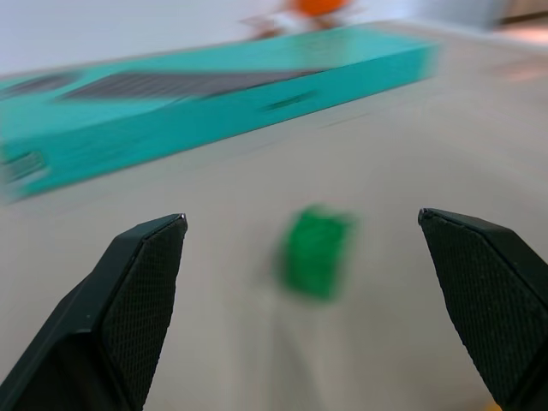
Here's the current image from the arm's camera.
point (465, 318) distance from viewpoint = 0.079 m
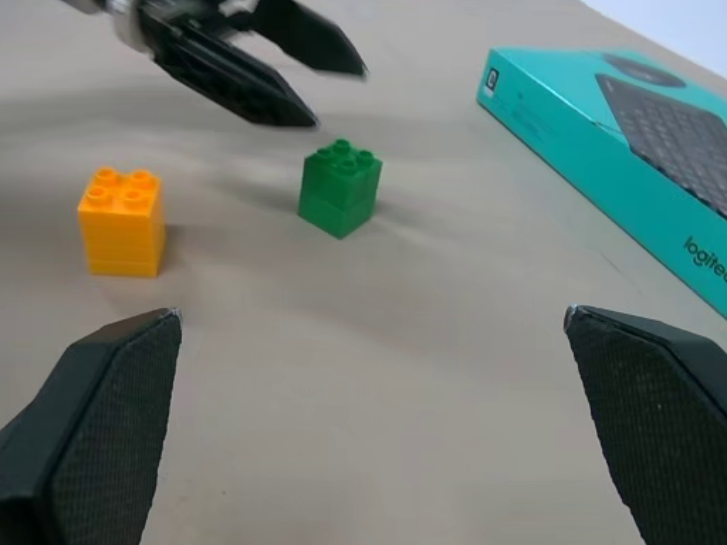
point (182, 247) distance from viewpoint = 0.274 m
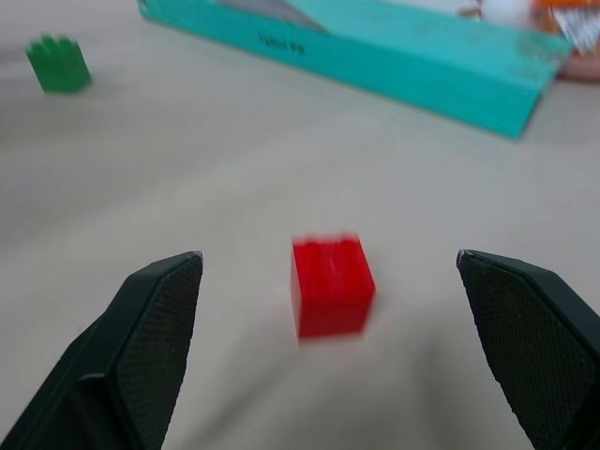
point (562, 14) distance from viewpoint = 0.418 m
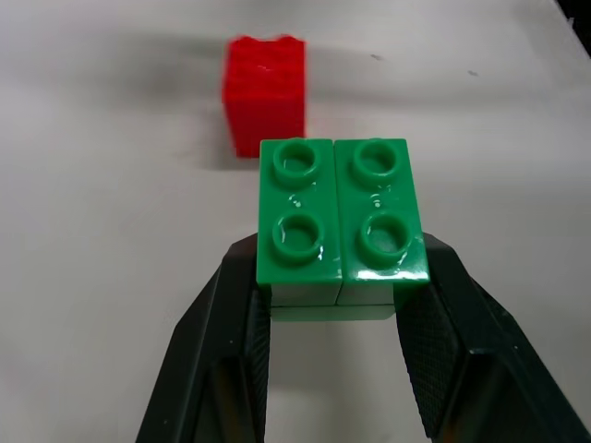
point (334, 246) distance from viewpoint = 0.072 m
